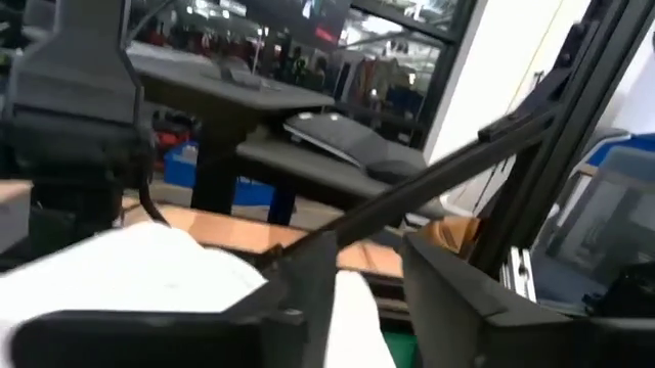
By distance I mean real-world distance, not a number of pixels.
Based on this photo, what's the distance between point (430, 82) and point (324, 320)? 330.4 centimetres
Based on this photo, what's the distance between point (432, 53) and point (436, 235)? 254.4 centimetres
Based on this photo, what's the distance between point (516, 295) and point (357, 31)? 326.4 centimetres
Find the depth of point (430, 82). 308.7 centimetres
